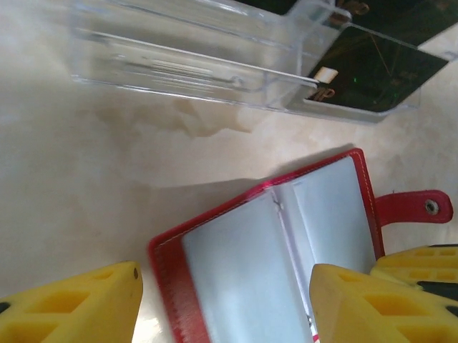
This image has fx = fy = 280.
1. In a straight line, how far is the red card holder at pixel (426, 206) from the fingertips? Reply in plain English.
Right now, the red card holder at pixel (426, 206) is 15.3 cm from the gripper tips.
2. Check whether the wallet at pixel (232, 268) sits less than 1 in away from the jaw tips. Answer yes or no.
No
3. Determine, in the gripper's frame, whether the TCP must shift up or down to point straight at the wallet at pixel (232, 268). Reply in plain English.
In the tool frame, the vertical direction toward the wallet at pixel (232, 268) is down.
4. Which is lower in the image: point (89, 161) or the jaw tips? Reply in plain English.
The jaw tips are lower in the image.
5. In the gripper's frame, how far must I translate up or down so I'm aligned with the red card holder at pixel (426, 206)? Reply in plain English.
The TCP, moving up or down in gripper coordinates to center on the red card holder at pixel (426, 206), needs to go 2.5 cm down.
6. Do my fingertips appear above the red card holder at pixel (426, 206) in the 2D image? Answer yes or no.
No.
